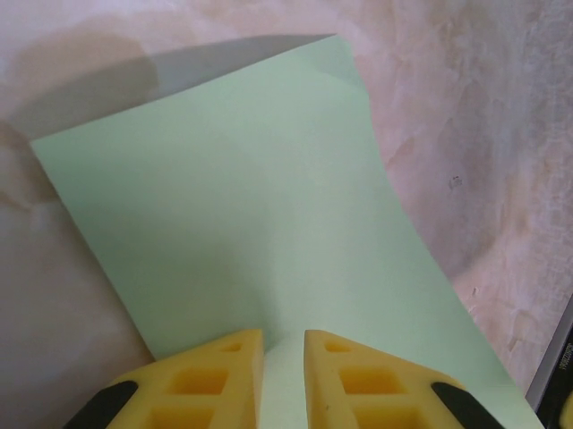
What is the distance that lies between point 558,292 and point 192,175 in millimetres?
404

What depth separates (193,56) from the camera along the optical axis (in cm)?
7.9

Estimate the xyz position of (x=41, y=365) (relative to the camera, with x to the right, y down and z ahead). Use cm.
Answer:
(-4.4, 2.7, 6.4)

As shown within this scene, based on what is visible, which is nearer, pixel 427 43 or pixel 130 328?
pixel 130 328

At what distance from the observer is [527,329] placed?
0.914 feet

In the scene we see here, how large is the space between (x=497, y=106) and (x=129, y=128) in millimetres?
208

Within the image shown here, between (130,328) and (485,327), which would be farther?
(485,327)

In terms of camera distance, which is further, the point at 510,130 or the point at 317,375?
the point at 510,130

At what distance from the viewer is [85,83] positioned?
6.5cm

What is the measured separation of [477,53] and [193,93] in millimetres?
165

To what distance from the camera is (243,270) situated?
0.09 metres

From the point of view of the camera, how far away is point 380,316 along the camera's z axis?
13.5 centimetres

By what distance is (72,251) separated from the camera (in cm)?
6.6

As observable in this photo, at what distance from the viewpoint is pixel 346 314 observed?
122mm

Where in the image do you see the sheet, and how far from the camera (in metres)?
(233, 206), 0.088 metres

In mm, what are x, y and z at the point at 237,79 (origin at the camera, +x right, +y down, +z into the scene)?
(-11, -34, 86)

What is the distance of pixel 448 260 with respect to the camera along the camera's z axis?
0.568 feet

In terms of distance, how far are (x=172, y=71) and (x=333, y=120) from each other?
0.173 ft
